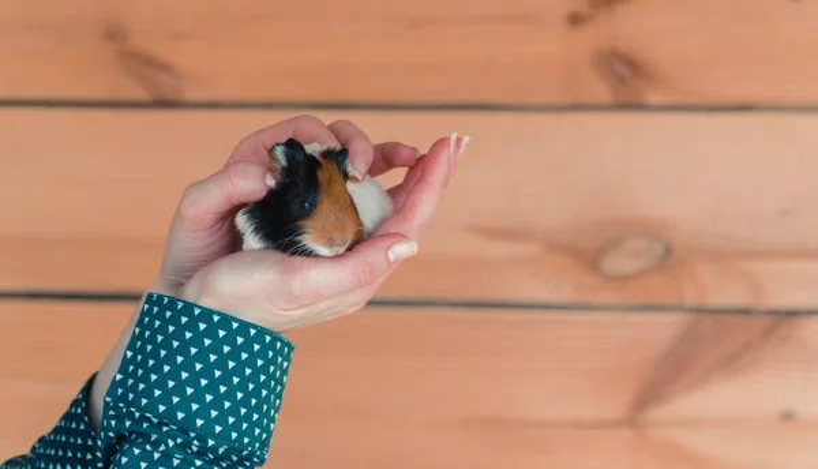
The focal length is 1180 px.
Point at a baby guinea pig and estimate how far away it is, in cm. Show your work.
Pixel: (312, 203)
Edges: (236, 217), (385, 191)
Size in pixels = √((385 - 236)² + (217 - 191)²) = 151 px
Actual size ≈ 8.5 cm
Distance from the camera = focal length × actual size / size in pixels = 1180 × 8.5 / 151 = 66.4 cm
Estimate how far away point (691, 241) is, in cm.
95.5
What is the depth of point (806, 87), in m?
0.941
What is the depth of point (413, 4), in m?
0.950
